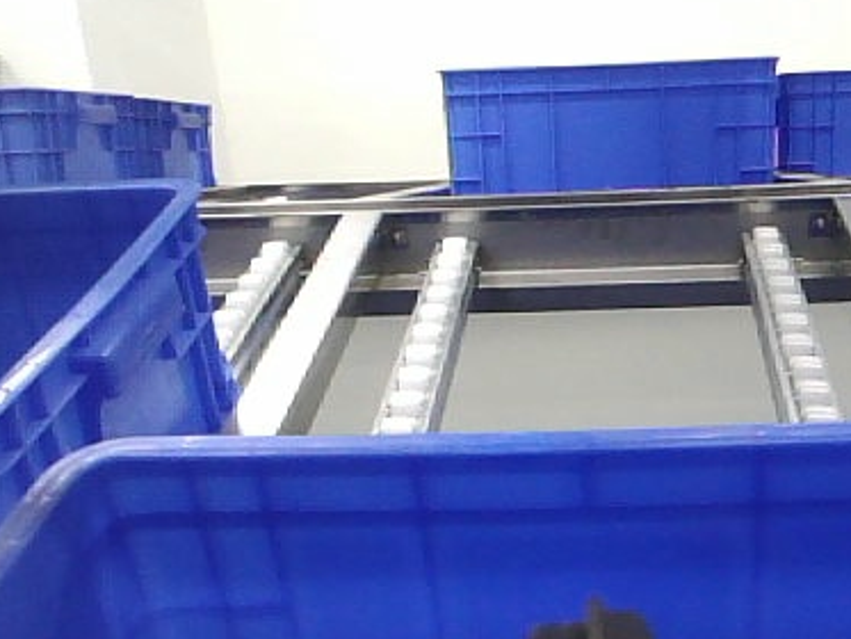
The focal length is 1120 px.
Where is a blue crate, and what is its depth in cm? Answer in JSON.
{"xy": [676, 124], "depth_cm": 146.3}
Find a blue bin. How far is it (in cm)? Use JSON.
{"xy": [74, 352], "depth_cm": 56.9}
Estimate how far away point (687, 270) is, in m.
1.118
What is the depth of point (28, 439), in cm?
52.8
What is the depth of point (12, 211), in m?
0.759
